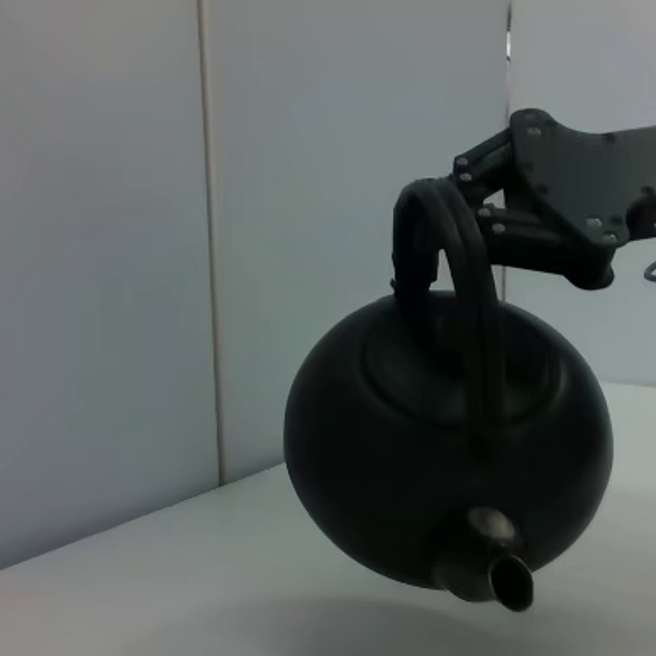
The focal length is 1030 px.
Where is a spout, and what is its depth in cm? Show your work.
Position in the image: (509, 575)
Endpoints: (511, 556), (511, 609)
Apparent size = 609 - 556 = 53 px
Actual size ~ 1.6 cm
Distance from the camera = focal length * actual size / apparent size = 1030 * 1.6 / 53 = 31.1 cm
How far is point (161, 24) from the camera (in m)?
0.58
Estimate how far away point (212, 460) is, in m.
0.66
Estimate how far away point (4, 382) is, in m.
0.53
